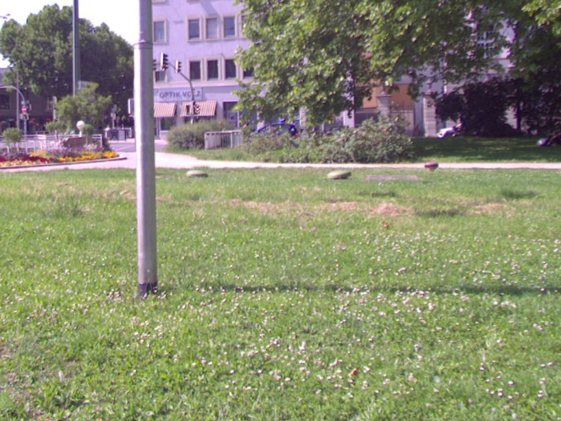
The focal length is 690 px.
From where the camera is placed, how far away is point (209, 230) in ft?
23.8

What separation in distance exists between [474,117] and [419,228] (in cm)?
3057

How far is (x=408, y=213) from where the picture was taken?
8373 mm

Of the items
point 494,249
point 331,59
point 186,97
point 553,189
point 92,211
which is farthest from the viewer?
point 186,97

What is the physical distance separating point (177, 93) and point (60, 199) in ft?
173

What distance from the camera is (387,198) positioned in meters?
10.0

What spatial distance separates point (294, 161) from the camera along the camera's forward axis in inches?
968

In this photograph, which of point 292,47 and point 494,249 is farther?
point 292,47

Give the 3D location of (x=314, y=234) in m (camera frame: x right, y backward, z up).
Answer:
(0.31, -7.08, -0.22)

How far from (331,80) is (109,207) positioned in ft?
61.1

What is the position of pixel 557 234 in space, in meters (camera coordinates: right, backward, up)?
(2.55, -7.10, -0.19)

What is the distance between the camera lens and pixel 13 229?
7315 mm

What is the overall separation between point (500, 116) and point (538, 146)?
709 centimetres

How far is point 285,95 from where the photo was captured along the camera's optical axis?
92.4 ft

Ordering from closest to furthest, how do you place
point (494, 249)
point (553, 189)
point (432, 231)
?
1. point (494, 249)
2. point (432, 231)
3. point (553, 189)

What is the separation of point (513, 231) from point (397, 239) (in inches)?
50.2

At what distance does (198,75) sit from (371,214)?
179 feet

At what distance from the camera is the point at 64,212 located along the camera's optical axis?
811 centimetres

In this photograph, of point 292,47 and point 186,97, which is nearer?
point 292,47

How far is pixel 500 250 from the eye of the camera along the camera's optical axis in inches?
255

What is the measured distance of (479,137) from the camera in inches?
1407

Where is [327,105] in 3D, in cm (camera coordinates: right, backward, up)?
(180, -2715, 399)

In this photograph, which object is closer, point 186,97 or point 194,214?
point 194,214
